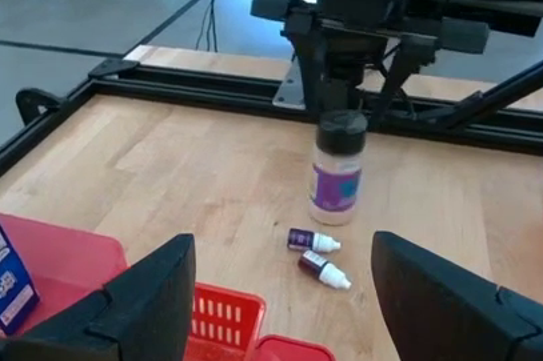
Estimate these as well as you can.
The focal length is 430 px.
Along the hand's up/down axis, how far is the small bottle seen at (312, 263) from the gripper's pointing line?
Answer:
down 0.150 m
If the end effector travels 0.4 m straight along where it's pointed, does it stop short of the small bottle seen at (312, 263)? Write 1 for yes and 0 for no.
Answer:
0
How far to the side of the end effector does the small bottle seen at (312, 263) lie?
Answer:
right 0.052 m
